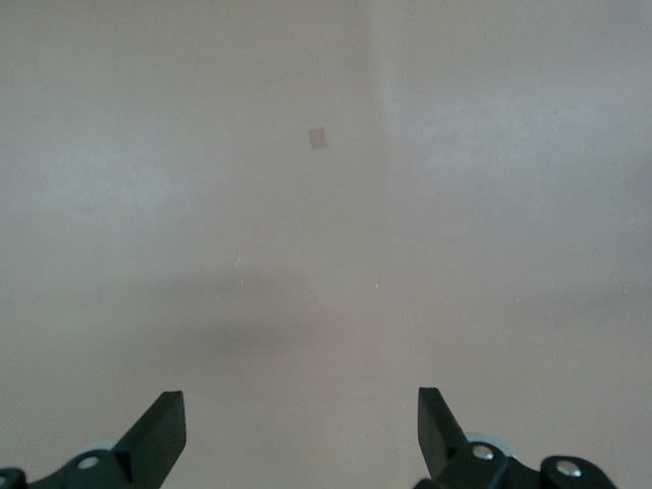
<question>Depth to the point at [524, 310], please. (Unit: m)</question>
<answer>Around 0.607 meters.</answer>
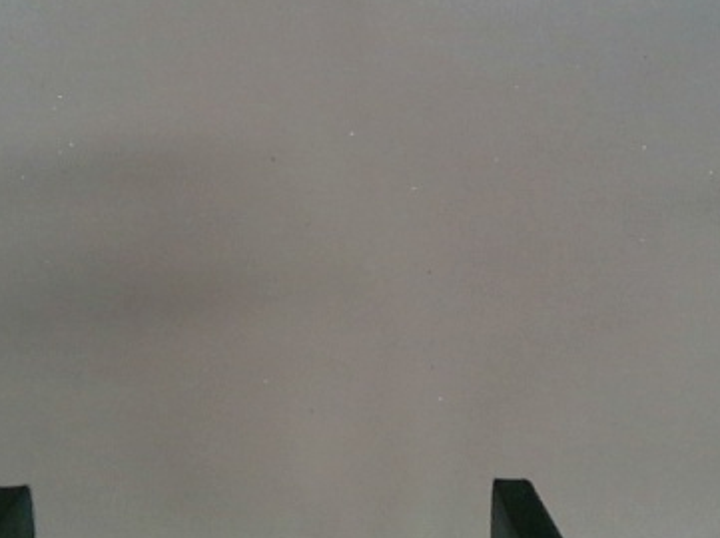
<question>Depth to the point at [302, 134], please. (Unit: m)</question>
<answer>Around 0.571 meters.</answer>
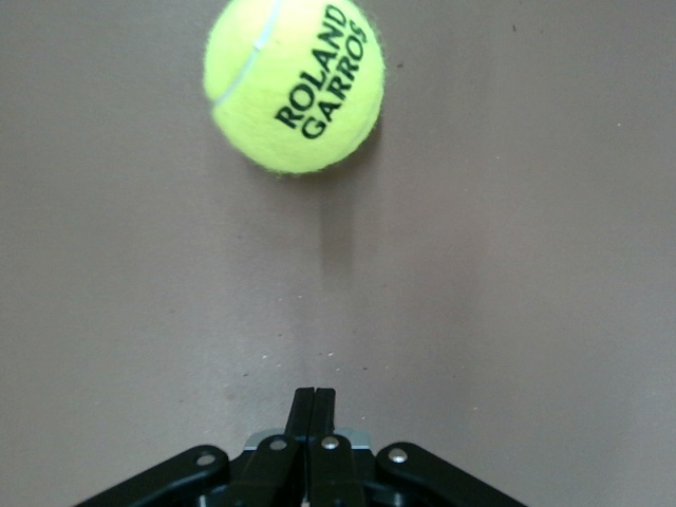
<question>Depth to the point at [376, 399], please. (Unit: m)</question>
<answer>Around 0.241 meters.</answer>
